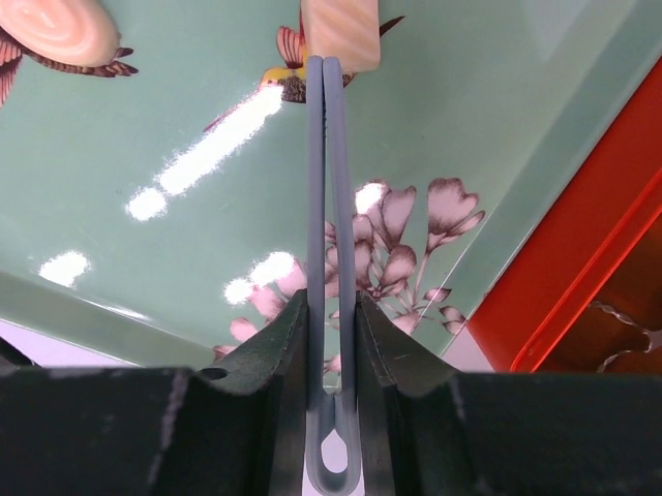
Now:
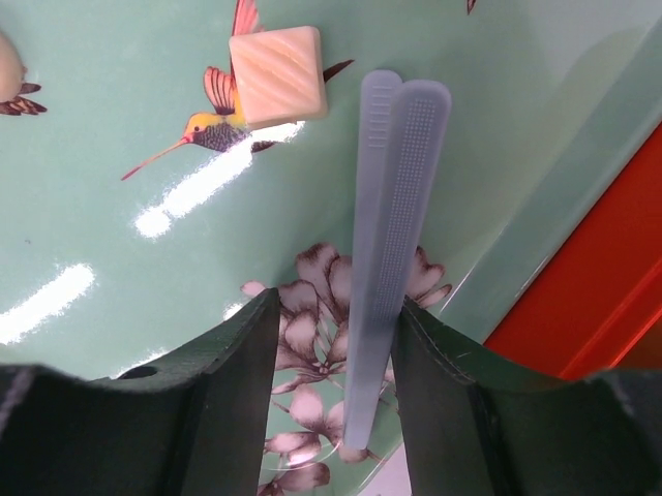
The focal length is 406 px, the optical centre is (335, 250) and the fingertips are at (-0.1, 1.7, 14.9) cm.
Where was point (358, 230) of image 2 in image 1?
[407, 167]
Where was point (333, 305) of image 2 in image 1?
[386, 234]
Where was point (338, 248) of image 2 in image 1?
[390, 183]
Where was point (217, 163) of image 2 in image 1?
[287, 112]
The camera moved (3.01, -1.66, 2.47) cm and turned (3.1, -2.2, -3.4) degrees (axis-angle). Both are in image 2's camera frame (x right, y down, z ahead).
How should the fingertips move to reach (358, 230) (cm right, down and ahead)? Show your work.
Same point in image 1: (407, 167)
Lens distortion: small
With the camera's turn undone = (407, 167) rotated by (-3.1, 2.2, 3.4) degrees = (427, 194)
Disparity in x = 427 - 358 = 69 px
Pixels from centre = 427 - 335 = 92 px
Depth = (focal length × move right - pixels from centre × move ahead) / disparity = (406 × 3.01 - 92 × 2.47) / 69 = (1222.06 - 227.24) / 69 = 994.82 / 69 = 14.4 cm
Right of the camera = (x - centre x) × depth / focal length = (358 - 335) × 14.4 / 406 = 0.8 cm
Down from the camera = (y - centre y) × depth / focal length = (230 - 250) × 14.4 / 406 = -0.7 cm
Offset = (right, down, depth) - fingertips = (0.8, -0.7, 14.4) - (-0.1, 1.7, 14.9) = (0.9, -2.4, -0.5) cm
Is that point where the fingertips would close? no
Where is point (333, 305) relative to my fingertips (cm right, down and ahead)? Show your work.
Same point in image 1: (386, 234)
Lens distortion: small
With the camera's turn undone = (386, 234) rotated by (-3.1, 2.2, 3.4) degrees = (402, 259)
Disparity in x = 402 - 333 = 69 px
Pixels from centre = 402 - 335 = 67 px
Depth = (focal length × move right - pixels from centre × move ahead) / disparity = (406 × 3.01 - 67 × 2.47) / 69 = (1222.06 - 165.49) / 69 = 1056.57 / 69 = 15.3 cm
Right of the camera = (x - centre x) × depth / focal length = (333 - 335) × 15.3 / 406 = -0.1 cm
Down from the camera = (y - centre y) × depth / focal length = (305 - 250) × 15.3 / 406 = 2.1 cm
Offset = (right, down, depth) - fingertips = (-0.1, 2.1, 15.3) - (-0.1, 1.7, 14.9) = (0.0, 0.4, 0.4) cm
Is that point where the fingertips would close? yes
